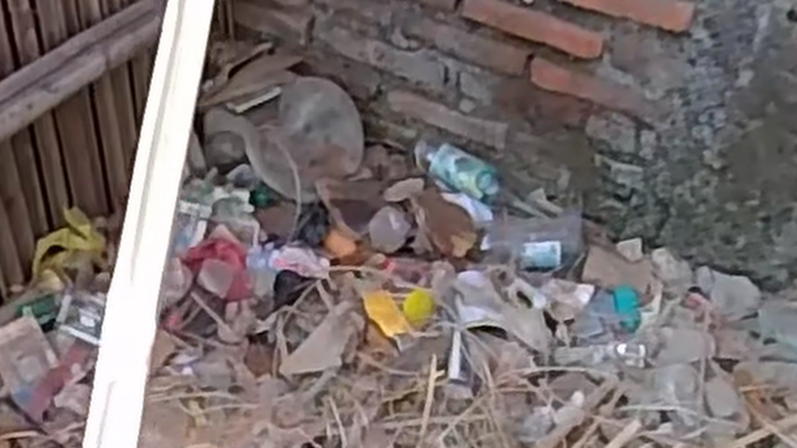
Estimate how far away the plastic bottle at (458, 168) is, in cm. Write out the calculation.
Opposite edges: (415, 150), (499, 193)
Physical size ~ 15.0 cm
Apparent size = sqrt((499 - 415)**2 + (193 - 150)**2) = 94 px
Focal length ~ 1010 px
Distance from the camera = focal length * physical size / apparent size = 1010 * 15.0 / 94 = 161.2 cm
